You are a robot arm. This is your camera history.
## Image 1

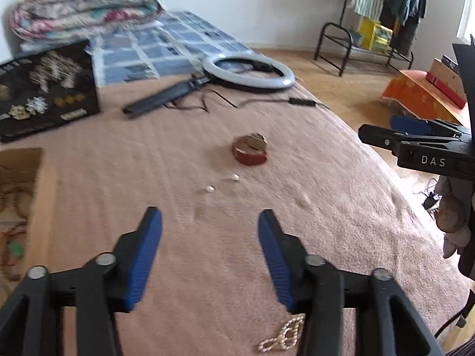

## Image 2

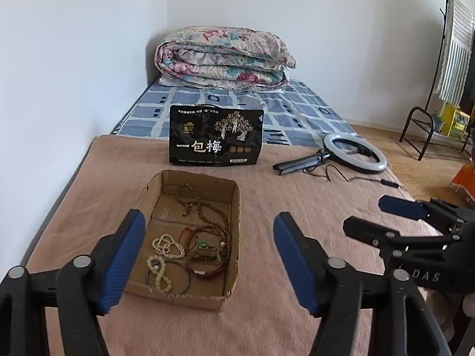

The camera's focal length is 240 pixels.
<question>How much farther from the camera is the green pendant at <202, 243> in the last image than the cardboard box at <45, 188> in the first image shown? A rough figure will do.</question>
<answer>0.16 metres</answer>
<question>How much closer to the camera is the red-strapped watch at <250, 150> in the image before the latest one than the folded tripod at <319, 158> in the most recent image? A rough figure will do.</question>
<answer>0.27 metres</answer>
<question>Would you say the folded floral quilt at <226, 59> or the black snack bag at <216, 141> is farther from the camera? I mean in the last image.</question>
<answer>the folded floral quilt</answer>
